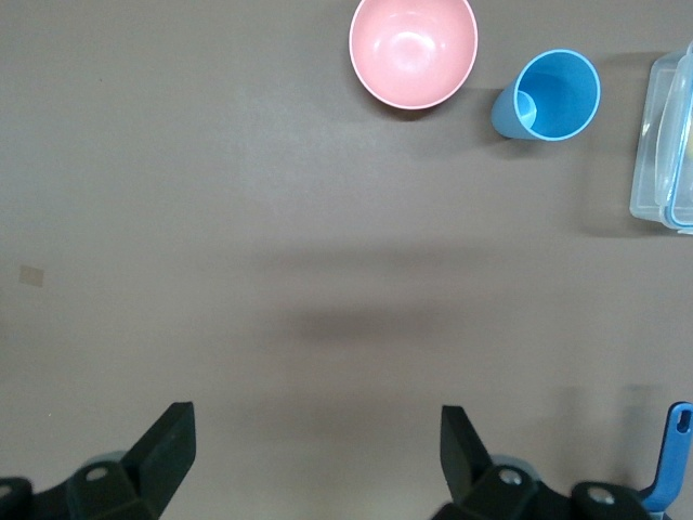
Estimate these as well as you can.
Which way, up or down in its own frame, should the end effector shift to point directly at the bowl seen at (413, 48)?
It's up.
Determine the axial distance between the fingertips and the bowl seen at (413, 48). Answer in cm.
About 34.0 cm, forward only.
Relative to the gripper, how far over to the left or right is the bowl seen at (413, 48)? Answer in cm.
Maybe 8.6 cm to the right.
